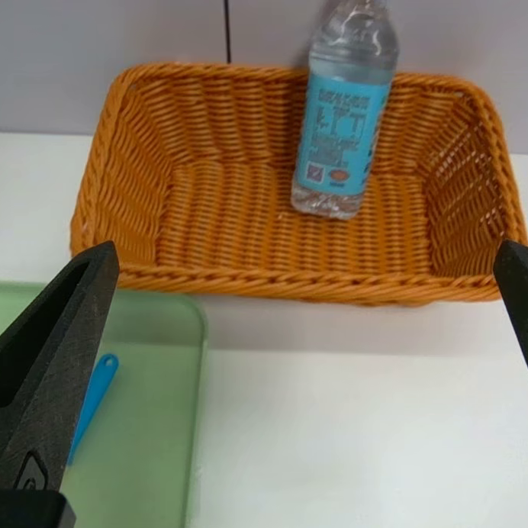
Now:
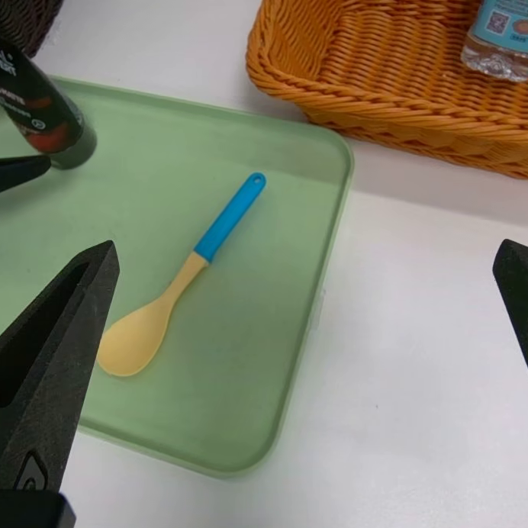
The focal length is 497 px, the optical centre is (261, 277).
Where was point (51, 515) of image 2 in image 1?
on the gripper
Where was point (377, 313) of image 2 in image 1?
[260, 481]
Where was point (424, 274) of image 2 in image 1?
[299, 426]
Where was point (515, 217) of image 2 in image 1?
[373, 346]
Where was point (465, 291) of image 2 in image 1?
[342, 435]
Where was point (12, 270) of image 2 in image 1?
out of view
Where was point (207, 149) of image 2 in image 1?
hidden
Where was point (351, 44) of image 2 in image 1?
[187, 197]
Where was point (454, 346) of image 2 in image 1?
[343, 501]
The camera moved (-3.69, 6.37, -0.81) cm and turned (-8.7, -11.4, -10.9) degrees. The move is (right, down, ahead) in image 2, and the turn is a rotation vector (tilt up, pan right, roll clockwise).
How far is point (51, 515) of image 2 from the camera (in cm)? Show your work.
Same point in image 1: it moves with the camera, so can't triangulate
Estimated depth ≈ 5.6 cm
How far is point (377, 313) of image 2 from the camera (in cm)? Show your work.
Same point in image 1: (260, 481)
Lens distortion: small
Corrected for the turn = (260, 481) rotated by (8.7, 11.4, 10.9) degrees = (327, 405)
Parallax in y = 405 - 313 = 92 px
Pixels from centre = 405 - 277 = 128 px
Depth = (focal length · move down - pixels from centre · move ahead) / parallax = (497 · 6.37 - 128 · (-0.81)) / 92 = (3165.89 - (-103.68)) / 92 = 3269.57 / 92 = 35.5 cm
